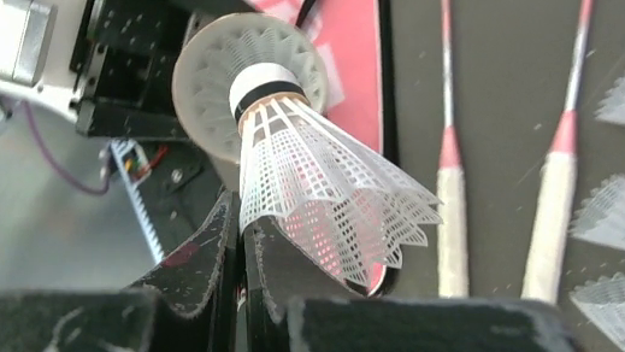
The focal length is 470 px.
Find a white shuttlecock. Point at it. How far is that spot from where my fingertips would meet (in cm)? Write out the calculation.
Where the fingertips would meet: at (243, 198), depth: about 14.9 cm
White shuttlecock: at (607, 221), depth: about 41.0 cm
Forward = object depth - fingertip depth = 41.0 - 14.9 = 26.1 cm
Right of the fingertips: about 31.3 cm
Down from the fingertips: about 5.6 cm
Distance = sqrt(forward^2 + right^2 + down^2) = sqrt(26.1^2 + 31.3^2 + 5.6^2) = 41.1 cm
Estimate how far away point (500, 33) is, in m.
0.51
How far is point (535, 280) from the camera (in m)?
0.41
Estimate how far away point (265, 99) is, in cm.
17.1
